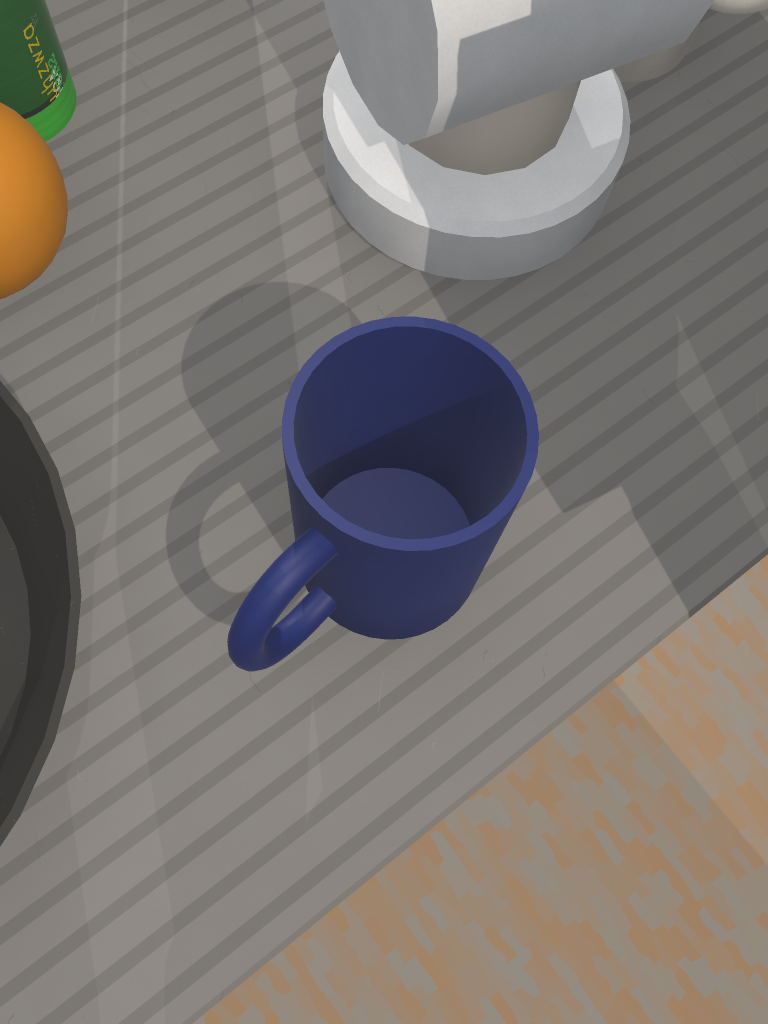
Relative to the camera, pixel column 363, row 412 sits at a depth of 287 millimetres.
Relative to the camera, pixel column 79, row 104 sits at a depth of 388 millimetres.
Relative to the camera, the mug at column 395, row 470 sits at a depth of 334 millimetres.
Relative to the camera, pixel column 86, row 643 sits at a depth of 311 millimetres.
